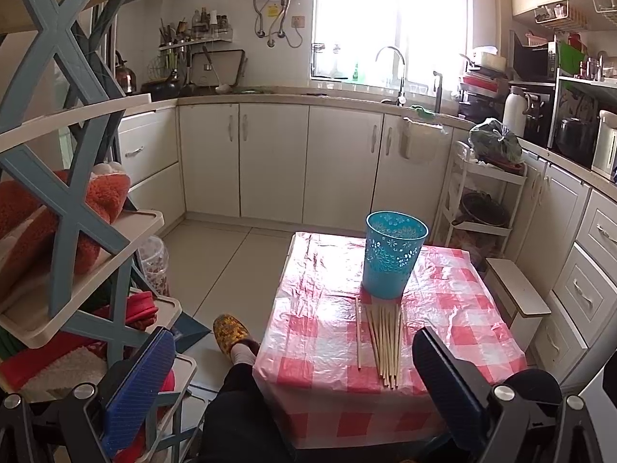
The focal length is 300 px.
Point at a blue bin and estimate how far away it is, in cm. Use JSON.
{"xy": [388, 264], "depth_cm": 57.8}
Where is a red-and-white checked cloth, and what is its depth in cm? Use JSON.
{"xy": [332, 403], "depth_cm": 43.2}
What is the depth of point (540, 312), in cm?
79.4
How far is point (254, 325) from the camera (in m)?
1.13
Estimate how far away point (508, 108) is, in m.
1.16
